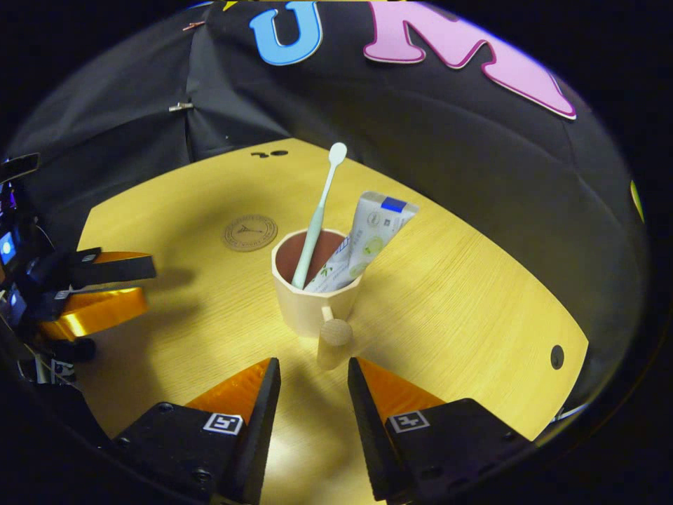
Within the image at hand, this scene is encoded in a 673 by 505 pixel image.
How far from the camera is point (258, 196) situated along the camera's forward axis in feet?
1.37

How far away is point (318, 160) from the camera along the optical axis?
21.97 inches

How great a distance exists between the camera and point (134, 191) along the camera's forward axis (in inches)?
17.86

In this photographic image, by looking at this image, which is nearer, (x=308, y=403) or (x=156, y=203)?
(x=308, y=403)

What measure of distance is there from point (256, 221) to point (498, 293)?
41.4cm

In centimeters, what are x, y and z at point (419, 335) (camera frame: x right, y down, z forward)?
(9.8, 10.6, 23.0)

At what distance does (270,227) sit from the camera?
1.141 ft

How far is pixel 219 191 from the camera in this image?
43.4 centimetres

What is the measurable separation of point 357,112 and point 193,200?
1.404 feet

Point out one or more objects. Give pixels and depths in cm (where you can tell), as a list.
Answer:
- cup (313, 291)
- coaster (249, 232): 33.8 cm

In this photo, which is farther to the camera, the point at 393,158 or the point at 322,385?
the point at 393,158

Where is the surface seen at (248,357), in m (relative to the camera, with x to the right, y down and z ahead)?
(-0.089, 0.124, 0.197)

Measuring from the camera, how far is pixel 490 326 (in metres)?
0.24

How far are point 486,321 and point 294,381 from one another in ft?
0.83

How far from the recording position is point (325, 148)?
62.4cm

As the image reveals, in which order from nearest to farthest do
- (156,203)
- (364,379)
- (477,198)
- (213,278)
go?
(364,379) < (213,278) < (477,198) < (156,203)

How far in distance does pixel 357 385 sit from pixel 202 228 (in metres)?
0.36

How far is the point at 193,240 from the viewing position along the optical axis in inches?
12.45
